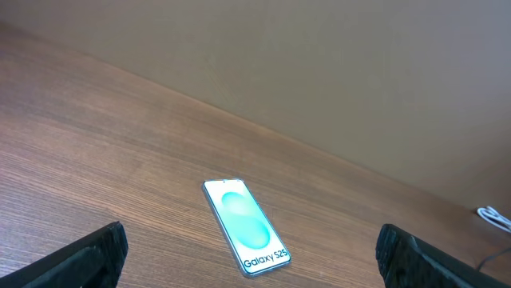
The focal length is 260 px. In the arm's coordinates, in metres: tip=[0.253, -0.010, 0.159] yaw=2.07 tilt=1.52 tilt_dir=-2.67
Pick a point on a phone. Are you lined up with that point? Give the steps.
Phone: pixel (261, 254)
Spot straight below the gripper: below the picture
Gap right in the picture ≈ 0.084 m
Gap up in the picture ≈ 0.139 m
Picture right, in the arm's axes = (cos(yaw), sin(yaw)) = (cos(2.07), sin(2.07)) = (-0.479, 0.878)
Picture up, in the arm's axes = (-sin(yaw), cos(yaw)) = (-0.878, -0.479)
Move = gap right × picture right + gap up × picture up = 0.084 × (-0.479, 0.878) + 0.139 × (-0.878, -0.479) = (-0.162, 0.007) m
New position = tip + move = (0.253, -0.010) + (-0.162, 0.007) = (0.091, -0.003) m
Distance to move = √((-0.162)² + 0.007²) = 0.162 m
Lined up (within 0.02 m)? 0.162 ≥ 0.02, so no
